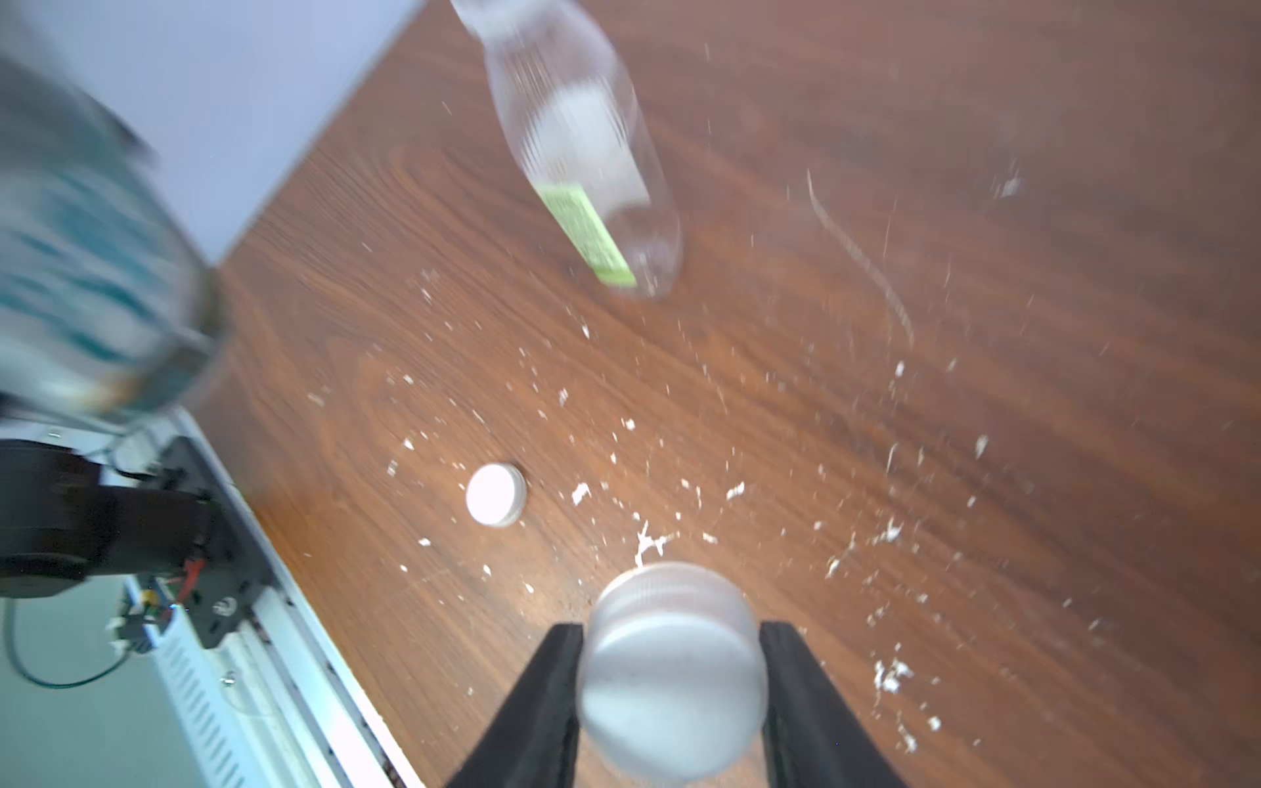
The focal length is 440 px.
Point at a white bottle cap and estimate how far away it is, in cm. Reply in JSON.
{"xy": [496, 485], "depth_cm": 31.8}
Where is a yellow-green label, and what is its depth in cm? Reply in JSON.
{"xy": [567, 201], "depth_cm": 23.5}
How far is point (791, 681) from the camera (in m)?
0.074
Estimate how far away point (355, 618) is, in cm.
33.0
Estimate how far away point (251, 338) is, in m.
0.458
